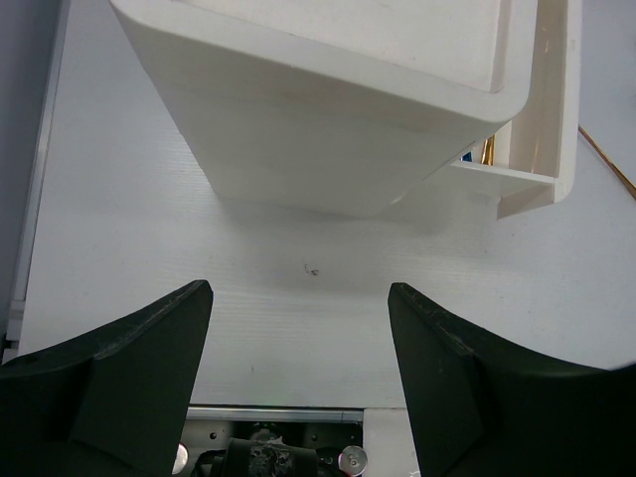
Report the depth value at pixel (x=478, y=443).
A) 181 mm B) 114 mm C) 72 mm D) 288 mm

C

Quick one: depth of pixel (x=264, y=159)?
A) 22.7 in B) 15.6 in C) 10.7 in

C

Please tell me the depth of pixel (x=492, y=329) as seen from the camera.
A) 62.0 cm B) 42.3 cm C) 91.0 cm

B

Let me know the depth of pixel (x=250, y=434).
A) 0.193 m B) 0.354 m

B

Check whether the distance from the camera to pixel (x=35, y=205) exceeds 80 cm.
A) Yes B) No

B

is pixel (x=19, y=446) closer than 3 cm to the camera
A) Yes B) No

B

